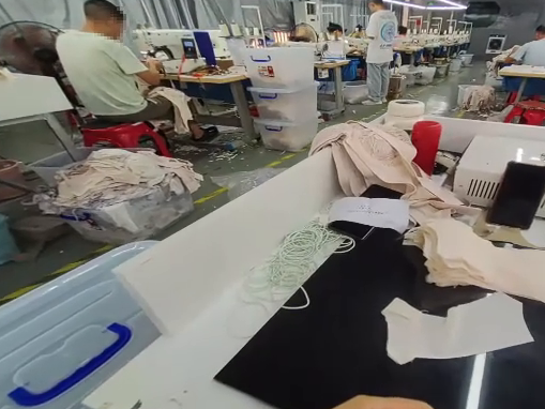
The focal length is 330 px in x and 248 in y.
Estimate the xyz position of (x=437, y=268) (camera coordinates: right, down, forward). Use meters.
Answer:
(0.223, 0.115, 0.407)

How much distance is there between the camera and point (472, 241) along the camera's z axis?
0.424 metres

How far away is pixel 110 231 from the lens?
5.736 feet

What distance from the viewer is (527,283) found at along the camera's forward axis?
15.01 inches

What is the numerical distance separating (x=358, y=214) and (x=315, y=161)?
0.503 feet

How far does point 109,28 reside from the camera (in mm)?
2177

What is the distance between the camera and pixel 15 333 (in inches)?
24.89

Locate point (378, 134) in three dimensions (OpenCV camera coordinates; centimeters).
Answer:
(21.3, -18.6, 62.8)

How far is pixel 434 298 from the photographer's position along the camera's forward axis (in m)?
0.467

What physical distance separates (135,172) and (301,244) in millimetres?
1348

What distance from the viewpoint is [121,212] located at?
1667 mm

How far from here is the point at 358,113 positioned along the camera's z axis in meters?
3.907

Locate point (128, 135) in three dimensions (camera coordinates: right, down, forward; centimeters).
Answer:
(-86.1, -58.7, 244.6)

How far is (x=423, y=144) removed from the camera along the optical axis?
676mm

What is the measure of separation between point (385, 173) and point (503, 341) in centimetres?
39.9

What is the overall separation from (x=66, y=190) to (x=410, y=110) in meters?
1.506
